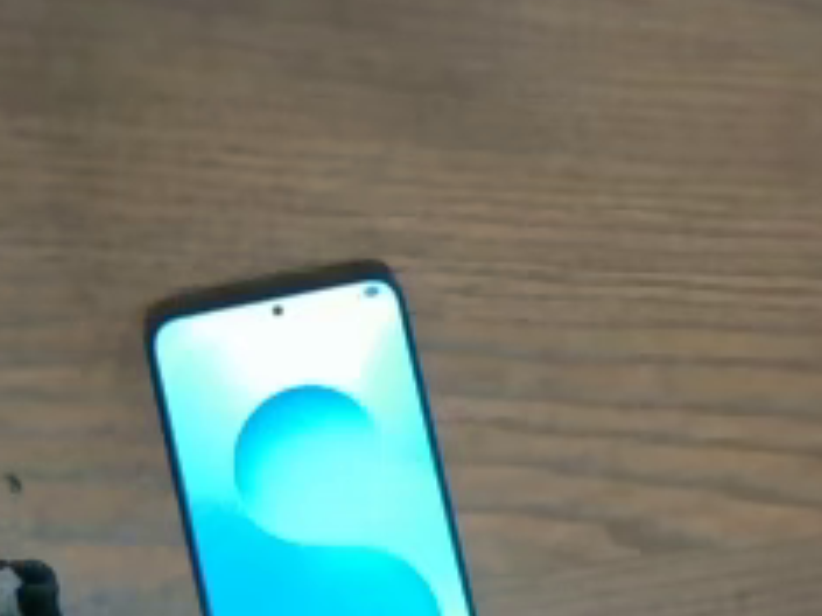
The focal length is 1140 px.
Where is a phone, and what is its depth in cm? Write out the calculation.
Pixel: (292, 397)
Endpoints: (200, 590), (456, 533)
Size in pixels = √((456 − 200)² + (590 − 533)²) = 262 px
Real size ≈ 7.3 cm
Depth = focal length × real size ÷ size in pixels = 1140 × 7.3 ÷ 262 = 31.8 cm
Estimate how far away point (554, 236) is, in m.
0.376
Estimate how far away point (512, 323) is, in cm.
36.5
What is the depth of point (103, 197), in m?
0.324
